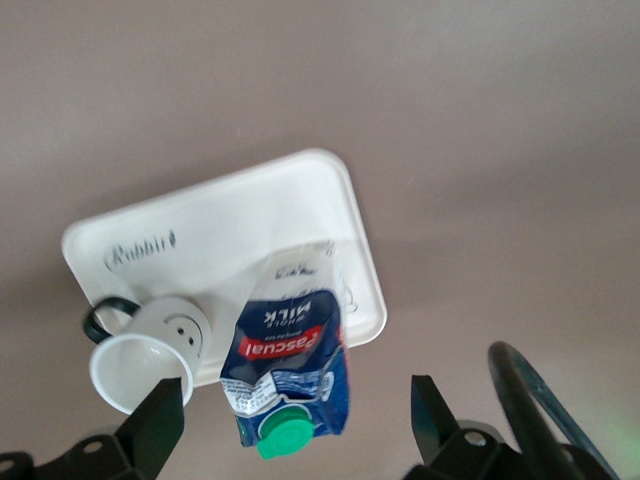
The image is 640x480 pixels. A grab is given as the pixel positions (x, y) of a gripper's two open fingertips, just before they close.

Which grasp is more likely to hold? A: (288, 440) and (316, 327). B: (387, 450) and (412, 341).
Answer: A

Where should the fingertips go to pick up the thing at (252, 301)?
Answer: [[221, 409], [367, 390]]

